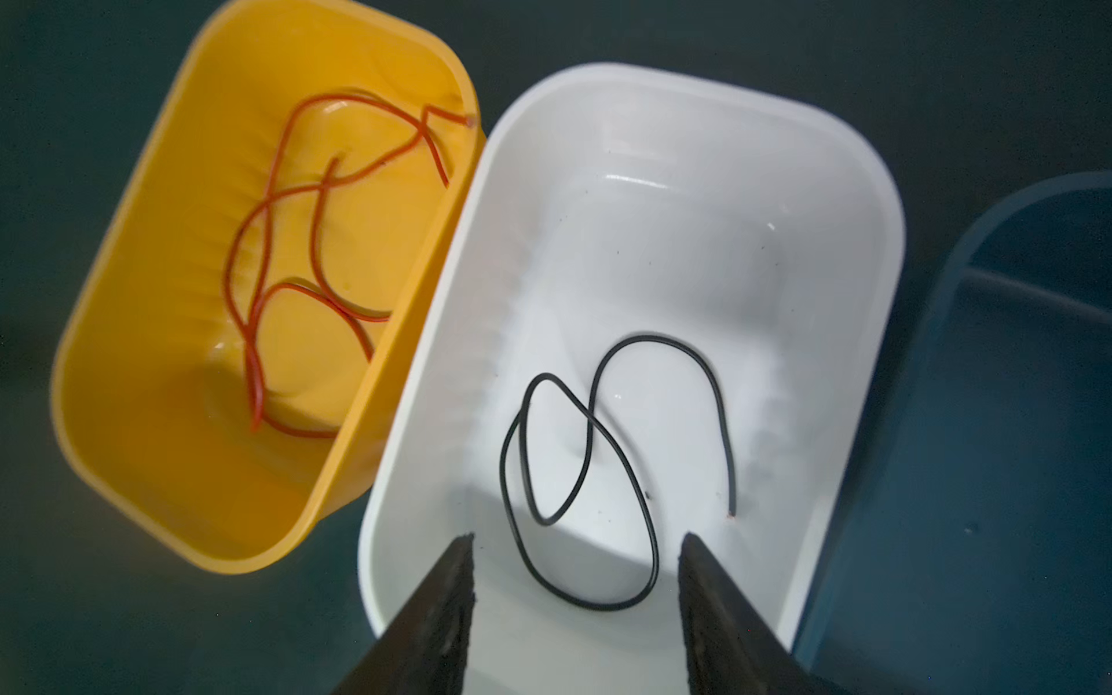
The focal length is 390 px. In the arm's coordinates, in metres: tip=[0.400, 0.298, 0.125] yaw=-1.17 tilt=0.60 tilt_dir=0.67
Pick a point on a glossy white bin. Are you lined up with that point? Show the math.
Glossy white bin: pixel (692, 211)
Where the gripper would land if lowered vertically: (610, 460)
Offset right in the image ≈ 0.045 m
Offset up in the image ≈ 0.122 m
Image right, in the arm's axes = (cos(yaw), sin(yaw)) = (cos(-1.17), sin(-1.17)) = (0.390, -0.921)
Image up, in the arm's axes = (-sin(yaw), cos(yaw)) = (0.921, 0.390)
Move = offset right * image right + offset up * image up = 0.045 * (0.390, -0.921) + 0.122 * (0.921, 0.390) = (0.130, 0.006) m
Goal = tip + move = (0.400, 0.298) + (0.130, 0.006) = (0.530, 0.304) m
Distance to move = sqrt(0.130^2 + 0.006^2) = 0.130 m
Lined up (within 0.02 m)? 0.130 >= 0.02, so no
